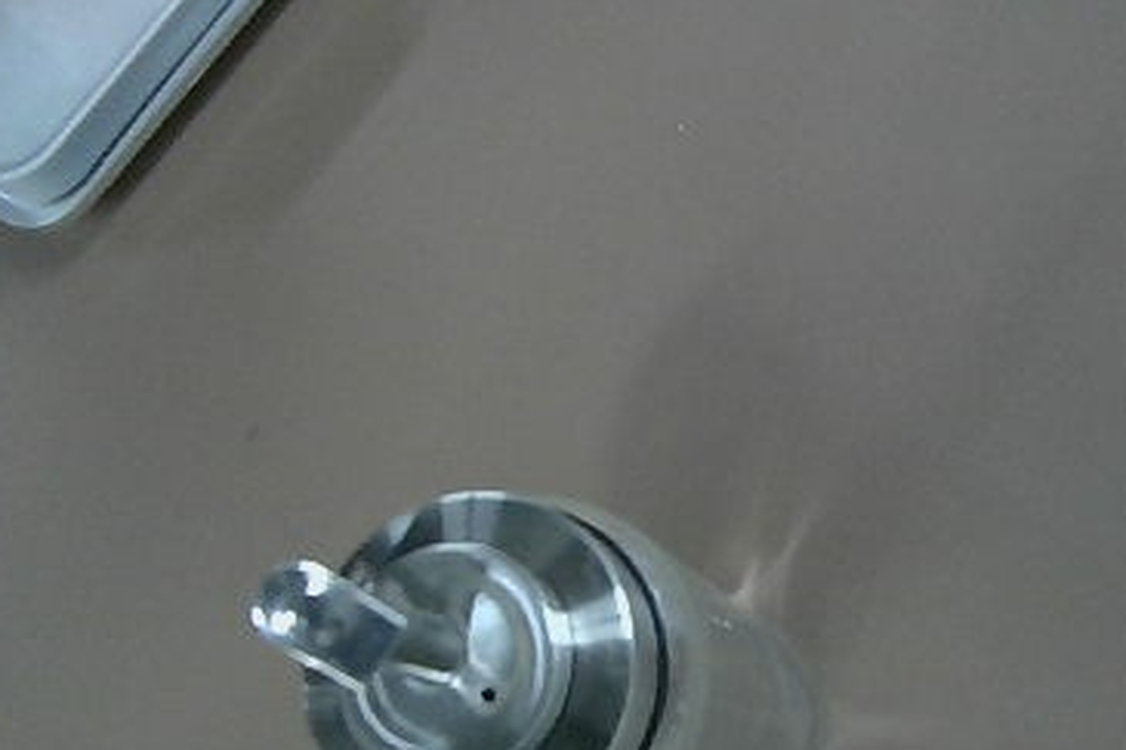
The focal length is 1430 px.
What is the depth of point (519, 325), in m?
0.398
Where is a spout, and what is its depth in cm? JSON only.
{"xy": [316, 615], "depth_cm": 16.6}
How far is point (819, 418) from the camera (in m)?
0.374
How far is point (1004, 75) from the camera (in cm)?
38.9
